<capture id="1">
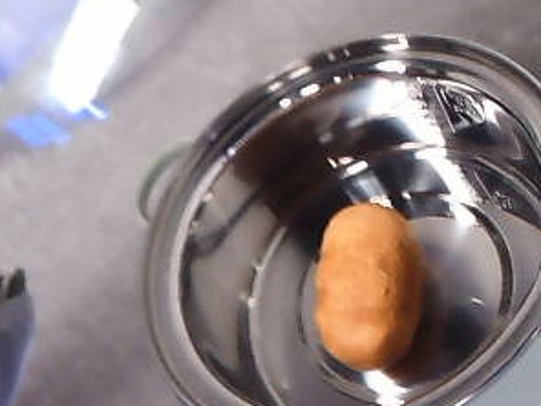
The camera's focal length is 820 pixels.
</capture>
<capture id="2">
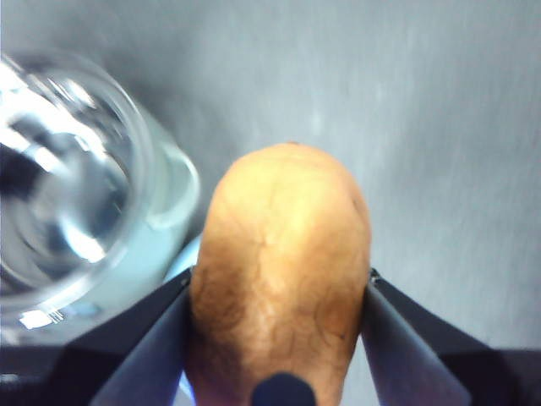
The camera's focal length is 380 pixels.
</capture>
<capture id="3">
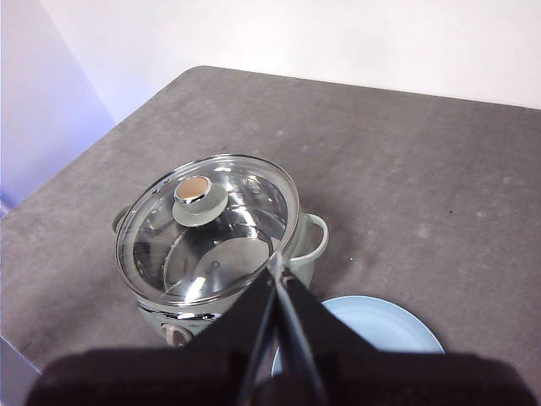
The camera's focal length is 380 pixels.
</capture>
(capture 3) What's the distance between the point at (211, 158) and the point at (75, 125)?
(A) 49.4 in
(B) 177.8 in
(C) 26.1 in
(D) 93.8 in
A
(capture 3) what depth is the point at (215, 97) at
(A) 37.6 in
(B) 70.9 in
A
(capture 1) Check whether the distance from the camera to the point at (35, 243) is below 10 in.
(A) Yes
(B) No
B
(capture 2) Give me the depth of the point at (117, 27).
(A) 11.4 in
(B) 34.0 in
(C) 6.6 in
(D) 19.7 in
D
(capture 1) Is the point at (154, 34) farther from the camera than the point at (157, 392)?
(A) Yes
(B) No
A
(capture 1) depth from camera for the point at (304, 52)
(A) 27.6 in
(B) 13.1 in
A
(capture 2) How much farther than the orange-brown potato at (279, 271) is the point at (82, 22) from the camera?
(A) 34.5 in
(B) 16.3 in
B
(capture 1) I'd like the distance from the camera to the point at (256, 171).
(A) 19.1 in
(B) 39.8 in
A
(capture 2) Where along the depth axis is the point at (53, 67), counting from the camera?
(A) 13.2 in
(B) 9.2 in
A
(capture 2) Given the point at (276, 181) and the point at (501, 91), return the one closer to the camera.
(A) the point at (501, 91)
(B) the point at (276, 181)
B
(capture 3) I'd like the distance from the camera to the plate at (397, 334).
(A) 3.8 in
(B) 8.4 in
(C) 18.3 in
C
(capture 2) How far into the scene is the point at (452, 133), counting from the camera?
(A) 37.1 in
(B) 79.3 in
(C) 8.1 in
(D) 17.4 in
D
